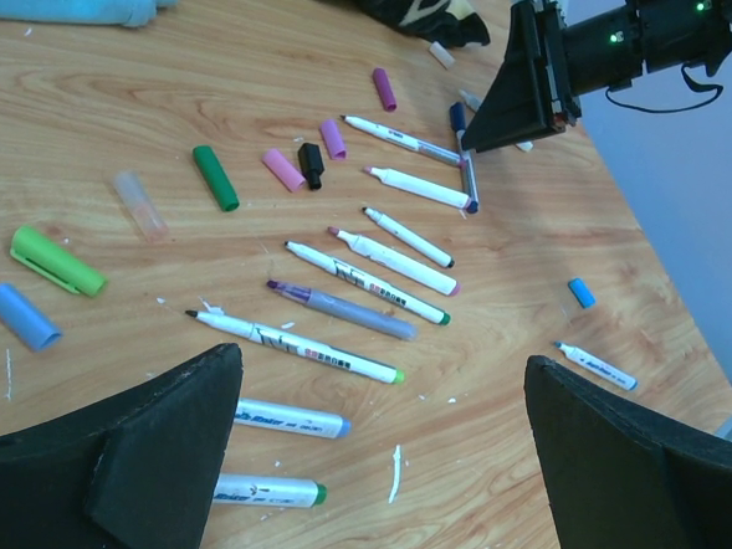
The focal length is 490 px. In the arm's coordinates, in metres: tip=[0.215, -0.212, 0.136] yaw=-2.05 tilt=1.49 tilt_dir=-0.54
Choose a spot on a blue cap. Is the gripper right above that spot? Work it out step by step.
Blue cap: at (5, 301)
Going straight down, the gripper lands at: (240, 458)
Offset right in the image ≈ -0.115 m
Offset up in the image ≈ 0.042 m
Image right, in the arm's axes = (cos(yaw), sin(yaw)) = (cos(-2.05), sin(-2.05)) = (-0.461, -0.887)
Image up, in the arm's axes = (-sin(yaw), cos(yaw)) = (0.887, -0.461)
Move = offset right × image right + offset up × image up = -0.115 × (-0.461, -0.887) + 0.042 × (0.887, -0.461) = (0.090, 0.083) m
Goal = tip + move = (0.215, -0.212) + (0.090, 0.083) = (0.305, -0.129) m
Distance to move = √(0.090² + 0.083²) = 0.122 m
Lined up (within 0.02 m)? 0.122 ≥ 0.02, so no
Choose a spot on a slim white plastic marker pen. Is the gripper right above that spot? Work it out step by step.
Slim white plastic marker pen: at (361, 245)
Going straight down, the gripper lands at: (240, 458)
Offset right in the image ≈ 0.052 m
Offset up in the image ≈ 0.153 m
Image right, in the arm's axes = (cos(yaw), sin(yaw)) = (cos(-2.05), sin(-2.05)) = (-0.461, -0.887)
Image up, in the arm's axes = (-sin(yaw), cos(yaw)) = (0.887, -0.461)
Move = offset right × image right + offset up × image up = 0.052 × (-0.461, -0.887) + 0.153 × (0.887, -0.461) = (0.112, -0.117) m
Goal = tip + move = (0.215, -0.212) + (0.112, -0.117) = (0.327, -0.329) m
Distance to move = √(0.112² + (-0.117)²) = 0.162 m
Lined up (within 0.02 m)? 0.162 ≥ 0.02, so no
